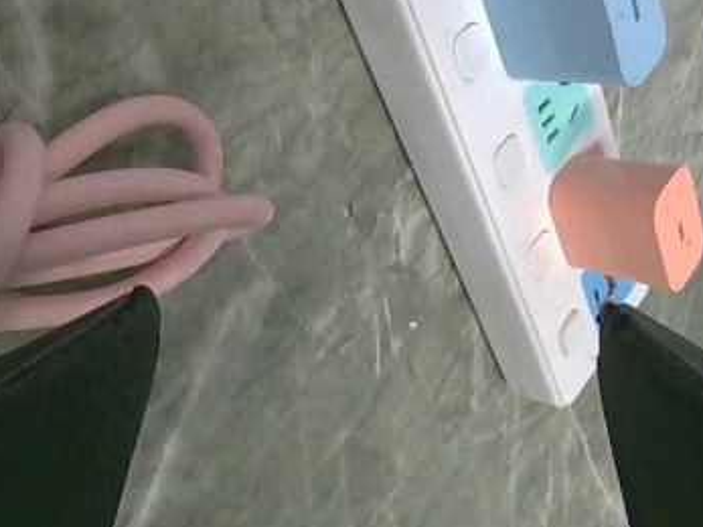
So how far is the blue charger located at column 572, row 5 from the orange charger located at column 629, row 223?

They're about 8.0cm apart.

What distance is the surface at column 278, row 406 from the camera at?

The camera is 25.5cm from the surface at column 278, row 406.

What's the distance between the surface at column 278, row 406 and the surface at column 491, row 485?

Best guess: 13.5cm.

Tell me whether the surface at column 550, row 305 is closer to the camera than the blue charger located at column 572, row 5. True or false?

false

